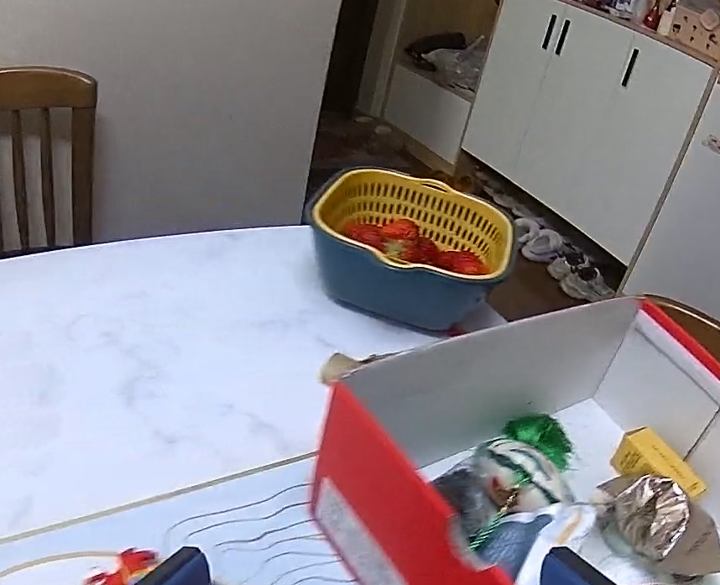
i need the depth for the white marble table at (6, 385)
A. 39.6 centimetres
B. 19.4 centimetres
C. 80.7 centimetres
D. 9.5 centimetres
A
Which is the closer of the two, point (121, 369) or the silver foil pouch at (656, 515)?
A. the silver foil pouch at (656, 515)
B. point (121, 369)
A
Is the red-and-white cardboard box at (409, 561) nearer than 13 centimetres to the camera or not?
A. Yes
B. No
B
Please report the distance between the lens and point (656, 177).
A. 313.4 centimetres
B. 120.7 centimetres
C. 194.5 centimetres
C
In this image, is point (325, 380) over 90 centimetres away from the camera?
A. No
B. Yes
A
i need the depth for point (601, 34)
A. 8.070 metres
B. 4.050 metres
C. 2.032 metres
C
